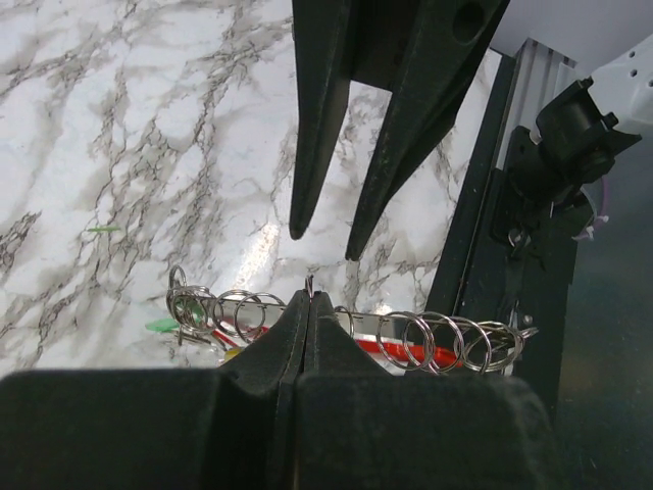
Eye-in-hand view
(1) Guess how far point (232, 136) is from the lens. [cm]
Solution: ~45.4 centimeters.
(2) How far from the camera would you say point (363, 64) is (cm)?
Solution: ~16.6 centimeters.
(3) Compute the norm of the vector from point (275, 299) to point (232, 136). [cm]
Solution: ~20.2 centimeters.
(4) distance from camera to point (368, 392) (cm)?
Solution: ~3.3 centimeters.
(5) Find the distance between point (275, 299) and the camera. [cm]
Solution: ~37.5 centimeters.
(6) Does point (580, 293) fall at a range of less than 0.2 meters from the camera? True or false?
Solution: False.
